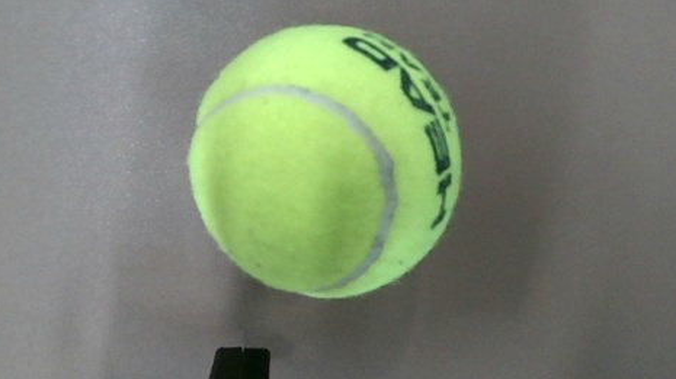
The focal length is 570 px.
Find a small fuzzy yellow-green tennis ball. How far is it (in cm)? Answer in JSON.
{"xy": [324, 157], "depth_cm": 11.7}
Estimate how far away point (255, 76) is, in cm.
12.4
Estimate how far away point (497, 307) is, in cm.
17.3
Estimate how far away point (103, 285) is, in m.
0.171
